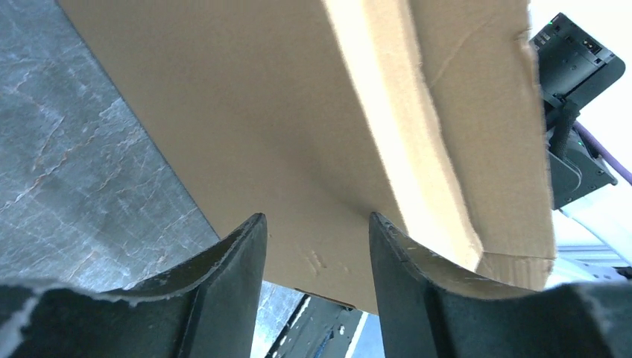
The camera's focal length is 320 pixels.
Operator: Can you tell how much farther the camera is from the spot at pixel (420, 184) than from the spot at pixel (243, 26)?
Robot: roughly 3.3 cm
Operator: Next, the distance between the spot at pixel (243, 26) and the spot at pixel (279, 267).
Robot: roughly 17.1 cm
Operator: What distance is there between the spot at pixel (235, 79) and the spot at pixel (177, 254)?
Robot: roughly 15.7 cm
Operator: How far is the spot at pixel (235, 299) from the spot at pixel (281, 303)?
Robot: roughly 25.5 cm
